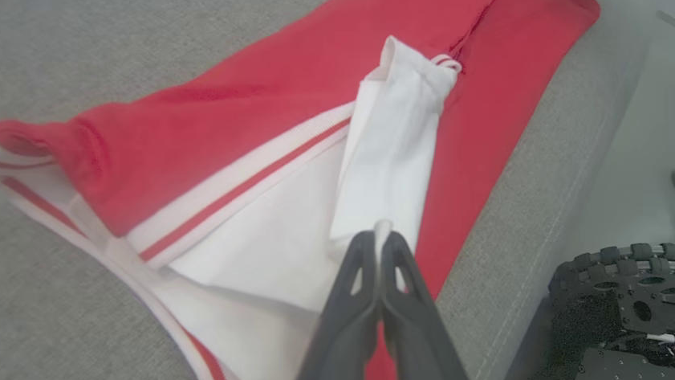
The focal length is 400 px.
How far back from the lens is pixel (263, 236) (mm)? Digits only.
154

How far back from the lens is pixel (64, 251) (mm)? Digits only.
165

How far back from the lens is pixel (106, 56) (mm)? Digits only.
217

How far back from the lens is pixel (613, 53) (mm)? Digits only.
316

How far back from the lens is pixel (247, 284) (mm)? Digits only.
145

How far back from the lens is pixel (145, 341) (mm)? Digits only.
155

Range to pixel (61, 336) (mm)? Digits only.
151

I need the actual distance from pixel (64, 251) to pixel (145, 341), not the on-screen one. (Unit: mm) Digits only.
49

